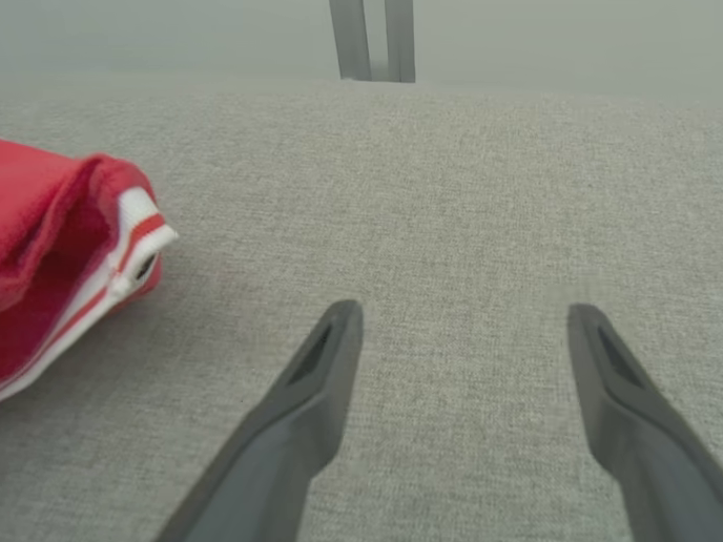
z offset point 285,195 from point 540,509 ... 10.7 cm
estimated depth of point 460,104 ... 30.5 cm
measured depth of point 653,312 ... 17.0 cm
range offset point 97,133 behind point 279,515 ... 22.5 cm
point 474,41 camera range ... 58.9 cm
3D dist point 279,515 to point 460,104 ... 27.8 cm
